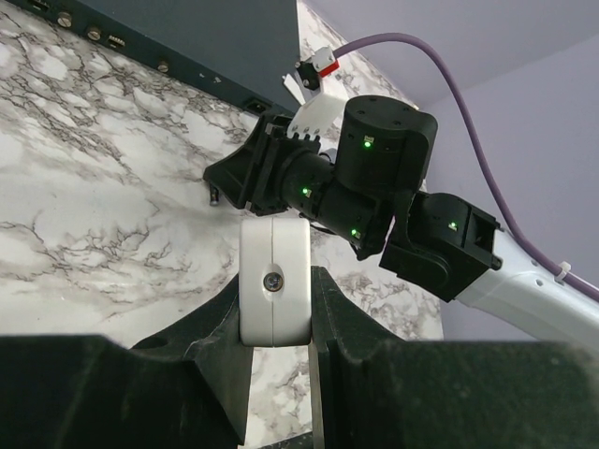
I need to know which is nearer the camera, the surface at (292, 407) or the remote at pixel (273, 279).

the remote at pixel (273, 279)

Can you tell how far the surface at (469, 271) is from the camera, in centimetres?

28.3 centimetres

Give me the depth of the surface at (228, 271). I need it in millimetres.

424 millimetres

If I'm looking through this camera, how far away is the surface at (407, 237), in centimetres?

28.7 centimetres

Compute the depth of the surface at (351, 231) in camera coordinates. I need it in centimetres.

31.4 centimetres

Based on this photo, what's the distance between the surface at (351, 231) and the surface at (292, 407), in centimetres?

27.0 centimetres

